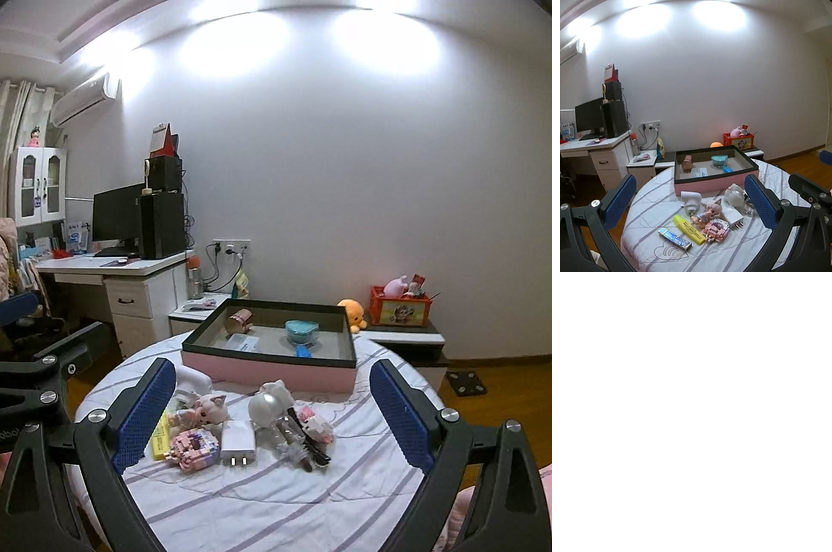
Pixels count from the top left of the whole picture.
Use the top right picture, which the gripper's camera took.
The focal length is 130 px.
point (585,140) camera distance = 1.12 meters
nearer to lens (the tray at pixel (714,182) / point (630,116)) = The tray at pixel (714,182)
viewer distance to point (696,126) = 1.55 meters
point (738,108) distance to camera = 1.55 meters
